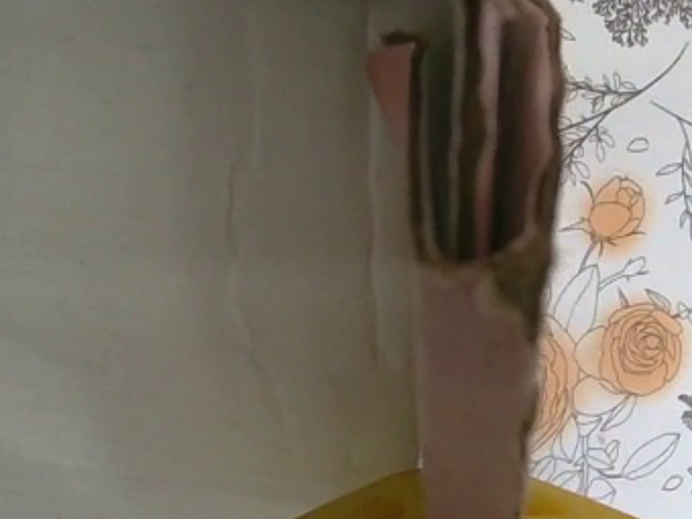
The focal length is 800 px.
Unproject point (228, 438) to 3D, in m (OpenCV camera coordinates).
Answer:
(-0.020, 0.031, 0.145)

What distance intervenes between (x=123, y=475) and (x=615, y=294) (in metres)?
0.135

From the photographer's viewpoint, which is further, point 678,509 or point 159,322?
point 678,509

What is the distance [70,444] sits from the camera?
5.73 inches

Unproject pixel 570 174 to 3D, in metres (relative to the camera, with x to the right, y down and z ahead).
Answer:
(0.061, -0.023, 0.211)

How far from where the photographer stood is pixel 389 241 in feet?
0.454

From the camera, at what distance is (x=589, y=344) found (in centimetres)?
21.4

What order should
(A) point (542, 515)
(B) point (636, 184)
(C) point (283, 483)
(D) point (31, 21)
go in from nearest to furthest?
(A) point (542, 515)
(D) point (31, 21)
(C) point (283, 483)
(B) point (636, 184)

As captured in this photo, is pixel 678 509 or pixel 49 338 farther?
pixel 678 509

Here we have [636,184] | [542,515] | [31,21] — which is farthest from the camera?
[636,184]

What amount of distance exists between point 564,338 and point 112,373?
0.398ft

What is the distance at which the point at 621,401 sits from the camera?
216 mm

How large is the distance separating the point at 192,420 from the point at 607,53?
0.486 feet

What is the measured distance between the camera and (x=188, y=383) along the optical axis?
142mm

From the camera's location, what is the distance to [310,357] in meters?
0.142

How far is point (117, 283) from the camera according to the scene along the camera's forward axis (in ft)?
0.448

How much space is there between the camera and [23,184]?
133mm

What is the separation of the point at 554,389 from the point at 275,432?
0.096m

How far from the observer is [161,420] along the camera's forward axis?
0.144 metres

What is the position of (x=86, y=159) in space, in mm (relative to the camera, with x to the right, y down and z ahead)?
(-41, -16, 132)

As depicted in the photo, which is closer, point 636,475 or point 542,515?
point 542,515

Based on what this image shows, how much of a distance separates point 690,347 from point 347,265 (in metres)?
0.131

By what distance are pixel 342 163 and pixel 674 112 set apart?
0.129 meters
